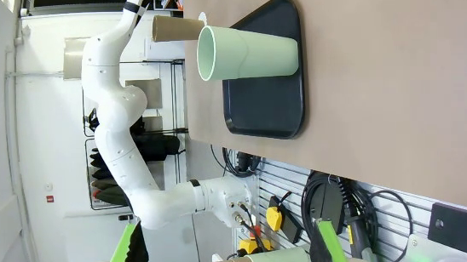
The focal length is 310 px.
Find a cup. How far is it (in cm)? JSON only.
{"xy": [229, 53], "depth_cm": 43.9}
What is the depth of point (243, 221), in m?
0.965
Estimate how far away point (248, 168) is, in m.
1.007
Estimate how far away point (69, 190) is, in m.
3.833
